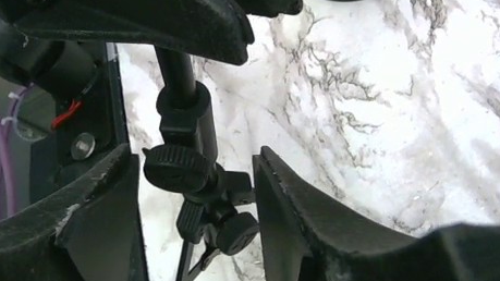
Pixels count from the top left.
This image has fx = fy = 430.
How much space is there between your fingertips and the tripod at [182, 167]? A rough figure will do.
approx. 1 centimetre
